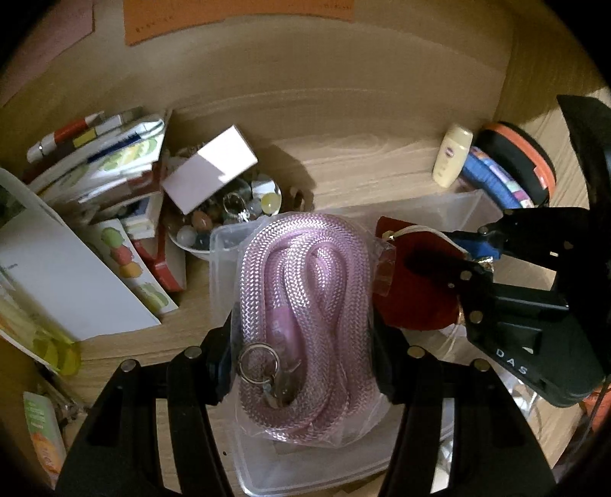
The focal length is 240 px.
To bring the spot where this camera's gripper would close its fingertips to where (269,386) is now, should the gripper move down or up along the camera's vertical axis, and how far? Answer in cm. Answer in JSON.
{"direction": "down", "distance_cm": 2.2}

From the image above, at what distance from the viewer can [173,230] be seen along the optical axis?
170mm

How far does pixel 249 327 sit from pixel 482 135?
42.3 cm

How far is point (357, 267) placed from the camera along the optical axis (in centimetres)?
11.3

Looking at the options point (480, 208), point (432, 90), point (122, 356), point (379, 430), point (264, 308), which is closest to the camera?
point (264, 308)

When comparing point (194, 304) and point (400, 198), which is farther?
point (400, 198)

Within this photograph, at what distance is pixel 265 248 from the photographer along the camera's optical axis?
111 mm

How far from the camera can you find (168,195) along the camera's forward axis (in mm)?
166

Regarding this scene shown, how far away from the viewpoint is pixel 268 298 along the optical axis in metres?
0.106

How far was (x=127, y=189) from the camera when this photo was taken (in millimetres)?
104

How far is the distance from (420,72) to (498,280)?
267mm

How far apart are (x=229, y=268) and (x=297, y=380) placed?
0.089m

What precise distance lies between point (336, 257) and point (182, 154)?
0.159 metres

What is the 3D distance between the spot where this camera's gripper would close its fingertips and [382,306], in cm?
4.7

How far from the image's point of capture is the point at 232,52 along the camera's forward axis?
142 millimetres

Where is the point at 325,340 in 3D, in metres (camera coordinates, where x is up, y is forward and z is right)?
(-0.039, 0.094, 0.009)

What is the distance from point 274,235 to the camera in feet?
0.377

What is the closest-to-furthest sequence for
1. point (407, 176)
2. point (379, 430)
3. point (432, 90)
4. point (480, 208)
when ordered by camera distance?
point (379, 430)
point (480, 208)
point (432, 90)
point (407, 176)

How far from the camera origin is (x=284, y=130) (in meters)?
0.221

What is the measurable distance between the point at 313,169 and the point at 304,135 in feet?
0.153

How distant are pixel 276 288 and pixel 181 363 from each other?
0.055 meters

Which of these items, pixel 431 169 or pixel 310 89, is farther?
pixel 431 169

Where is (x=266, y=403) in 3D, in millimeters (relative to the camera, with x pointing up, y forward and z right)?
(-64, 81, -16)

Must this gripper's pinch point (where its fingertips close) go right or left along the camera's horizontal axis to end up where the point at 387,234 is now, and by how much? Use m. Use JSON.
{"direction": "right", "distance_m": 0.058}

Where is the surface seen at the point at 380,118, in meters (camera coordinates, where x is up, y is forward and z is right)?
(0.155, 0.242, 0.091)

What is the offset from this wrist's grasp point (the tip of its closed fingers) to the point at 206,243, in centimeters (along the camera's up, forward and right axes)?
(3.8, 4.0, -7.6)

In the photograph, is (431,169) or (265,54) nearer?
(265,54)
